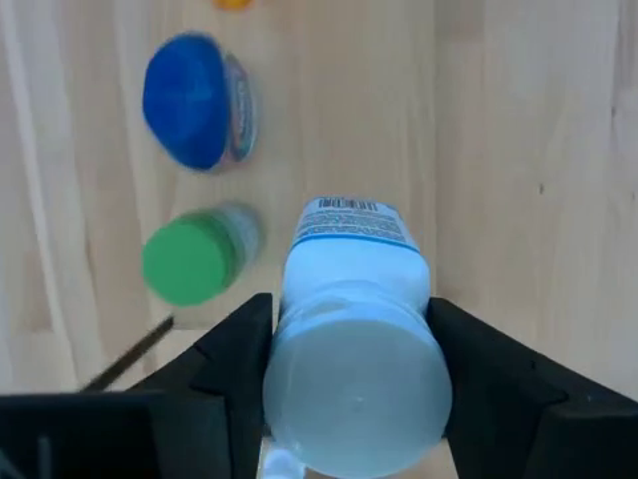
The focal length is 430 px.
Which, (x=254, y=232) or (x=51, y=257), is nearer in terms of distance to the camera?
(x=254, y=232)

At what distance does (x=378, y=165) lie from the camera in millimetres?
301

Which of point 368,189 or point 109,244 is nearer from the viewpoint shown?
point 368,189

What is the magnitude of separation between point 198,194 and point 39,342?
0.22 m

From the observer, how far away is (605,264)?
1.125ft

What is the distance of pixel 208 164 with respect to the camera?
235 mm

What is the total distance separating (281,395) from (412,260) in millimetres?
44

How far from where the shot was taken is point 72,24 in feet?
1.12

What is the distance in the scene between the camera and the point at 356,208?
13.7 cm

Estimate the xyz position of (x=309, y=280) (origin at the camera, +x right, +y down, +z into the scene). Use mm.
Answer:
(-2, 10, 102)

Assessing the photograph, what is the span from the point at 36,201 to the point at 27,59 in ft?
0.38

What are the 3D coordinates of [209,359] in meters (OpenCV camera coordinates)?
(-0.018, 0.020, 0.070)

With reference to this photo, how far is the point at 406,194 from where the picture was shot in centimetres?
30.3

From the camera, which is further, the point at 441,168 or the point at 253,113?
the point at 441,168

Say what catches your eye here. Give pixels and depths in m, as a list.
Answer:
- blue-and-white label [354,226]: 0.114 m

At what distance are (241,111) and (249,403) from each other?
0.714ft

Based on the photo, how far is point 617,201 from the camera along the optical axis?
1.098 feet

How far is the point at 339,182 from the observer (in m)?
0.30
